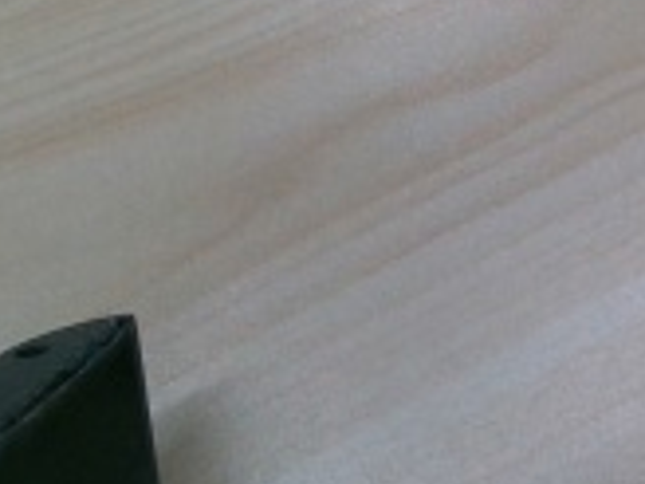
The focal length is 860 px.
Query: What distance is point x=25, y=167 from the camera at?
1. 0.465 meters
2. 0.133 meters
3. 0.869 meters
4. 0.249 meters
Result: 2.
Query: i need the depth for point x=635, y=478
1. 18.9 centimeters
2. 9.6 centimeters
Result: 2.
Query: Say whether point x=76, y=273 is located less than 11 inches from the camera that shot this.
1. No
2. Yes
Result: 2.
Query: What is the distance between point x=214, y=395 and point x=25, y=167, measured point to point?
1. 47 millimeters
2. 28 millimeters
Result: 1.
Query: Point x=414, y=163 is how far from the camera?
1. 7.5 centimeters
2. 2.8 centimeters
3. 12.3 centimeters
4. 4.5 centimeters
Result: 3.
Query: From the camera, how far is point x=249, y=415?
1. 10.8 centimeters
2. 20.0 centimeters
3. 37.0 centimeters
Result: 1.
